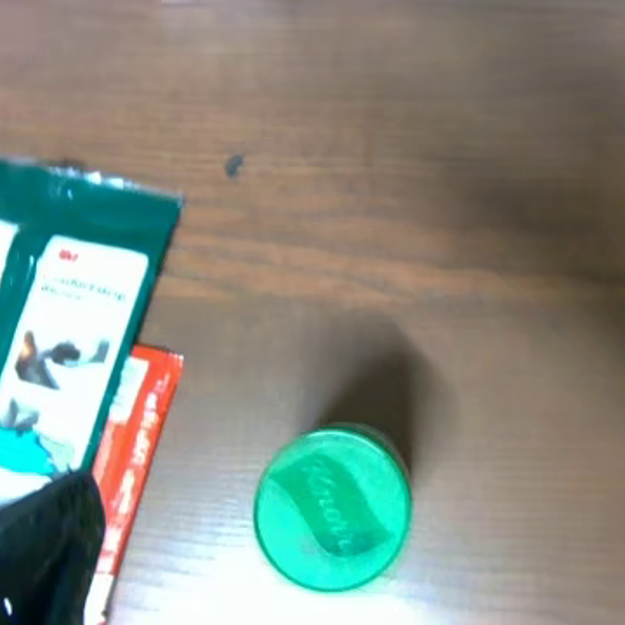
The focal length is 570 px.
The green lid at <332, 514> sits 22.3 cm from the camera.
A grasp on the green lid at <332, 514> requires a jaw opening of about 6.2 cm.
